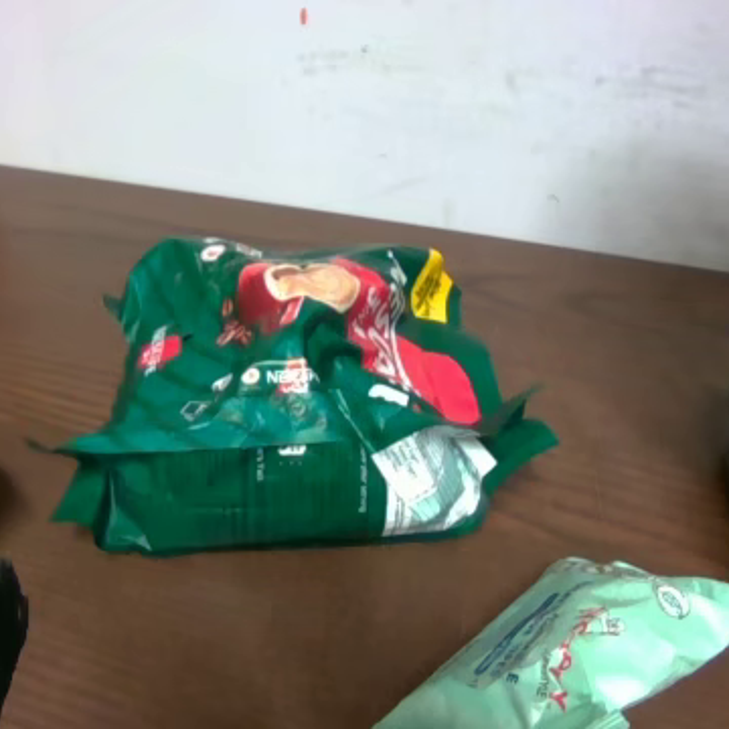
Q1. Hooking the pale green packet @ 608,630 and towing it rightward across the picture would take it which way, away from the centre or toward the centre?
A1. Away from the centre.

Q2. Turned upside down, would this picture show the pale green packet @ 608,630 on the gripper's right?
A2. No.

